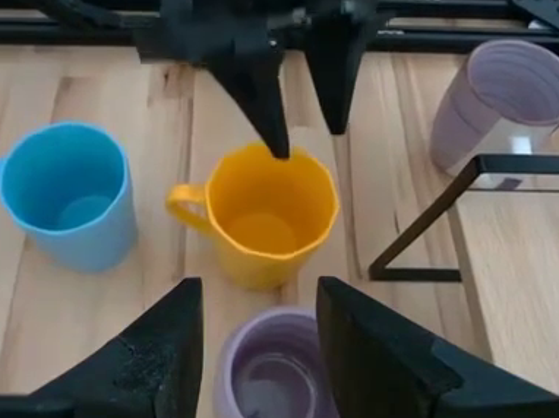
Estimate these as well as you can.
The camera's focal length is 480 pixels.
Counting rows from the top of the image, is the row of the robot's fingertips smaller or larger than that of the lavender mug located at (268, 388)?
The row number is smaller for the robot's fingertips.

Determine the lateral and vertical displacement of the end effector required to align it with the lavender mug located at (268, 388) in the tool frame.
It's 0.027 metres right and 0.187 metres down.

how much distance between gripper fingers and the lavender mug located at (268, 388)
The gap is 0.264 metres.

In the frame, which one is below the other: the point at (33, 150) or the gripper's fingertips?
The gripper's fingertips appear below the point at (33, 150) in the frame.

